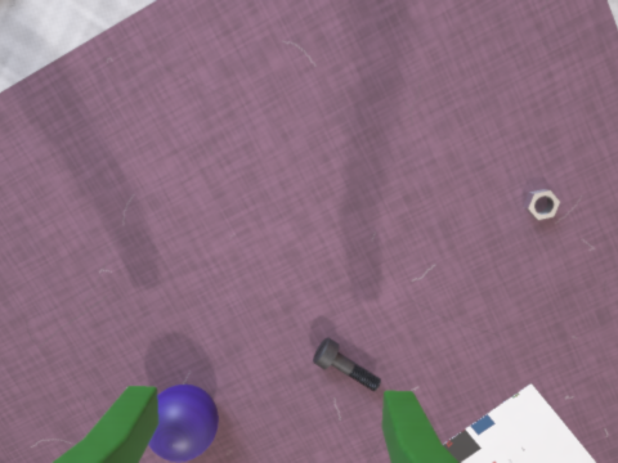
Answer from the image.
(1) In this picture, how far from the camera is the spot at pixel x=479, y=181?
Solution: about 17.5 centimeters
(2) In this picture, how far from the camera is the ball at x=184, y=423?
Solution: about 17.1 centimeters
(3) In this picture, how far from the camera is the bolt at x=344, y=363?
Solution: about 18.2 centimeters
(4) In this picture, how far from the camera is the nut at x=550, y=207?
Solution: about 17.3 centimeters
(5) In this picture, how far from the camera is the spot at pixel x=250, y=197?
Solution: about 17.9 centimeters
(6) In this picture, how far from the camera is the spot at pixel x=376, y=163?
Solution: about 17.5 centimeters
